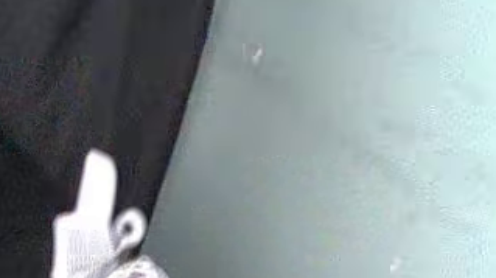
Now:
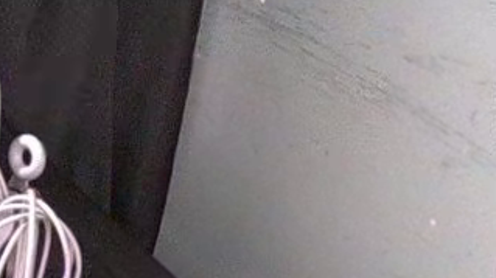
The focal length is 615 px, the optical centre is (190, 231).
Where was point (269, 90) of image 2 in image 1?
[257, 134]
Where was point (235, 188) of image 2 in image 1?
[217, 217]
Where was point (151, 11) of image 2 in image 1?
[155, 52]
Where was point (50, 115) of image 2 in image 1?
[51, 137]
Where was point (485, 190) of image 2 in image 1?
[441, 242]
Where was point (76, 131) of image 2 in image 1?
[73, 153]
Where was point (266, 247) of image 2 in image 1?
[241, 272]
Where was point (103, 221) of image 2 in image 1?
hidden
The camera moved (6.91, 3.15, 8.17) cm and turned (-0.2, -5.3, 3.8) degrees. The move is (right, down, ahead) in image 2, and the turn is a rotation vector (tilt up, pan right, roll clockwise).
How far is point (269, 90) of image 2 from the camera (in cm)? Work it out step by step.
Match in image 1: (257, 134)
Lens distortion: small
Corrected for the turn = (257, 134) rotated by (0.2, 5.3, -3.8) degrees = (309, 124)
Disparity in x = 309 - 269 = 40 px
Pixels from centre = 309 - 190 = 119 px
Depth = (focal length * move right - pixels from centre * move ahead) / disparity = (615 * 6.91 - 119 * 8.17) / 40 = (4249.65 - 972.23) / 40 = 3277.42 / 40 = 81.9 cm
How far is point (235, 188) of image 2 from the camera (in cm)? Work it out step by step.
Match in image 1: (217, 217)
Lens distortion: small
Corrected for the turn = (217, 217) rotated by (0.2, 5.3, -3.8) degrees = (273, 211)
Disparity in x = 273 - 235 = 38 px
Pixels from centre = 273 - 190 = 83 px
Depth = (focal length * move right - pixels from centre * move ahead) / disparity = (615 * 6.91 - 83 * 8.17) / 38 = (4249.65 - 678.11) / 38 = 3571.54 / 38 = 94.0 cm
